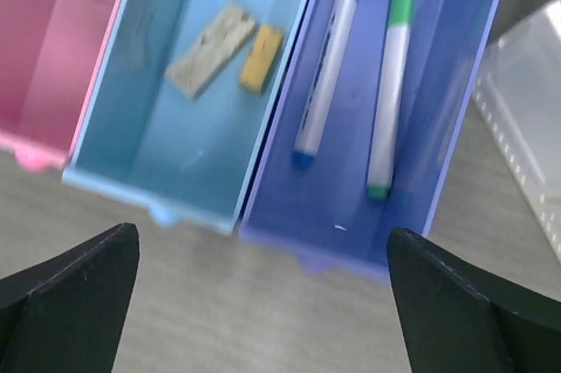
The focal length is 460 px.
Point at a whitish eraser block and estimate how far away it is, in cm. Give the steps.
Pixel: (228, 32)
Endpoints: (178, 85), (248, 11)
Size in pixels = √((248 − 178)² + (85 − 11)²) = 102 px
True size ≈ 5.5 cm
Distance = focal length × true size / size in pixels = 460 × 5.5 / 102 = 24.8 cm
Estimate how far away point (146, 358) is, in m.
0.263
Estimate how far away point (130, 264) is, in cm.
14.4
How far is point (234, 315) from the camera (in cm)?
26.1
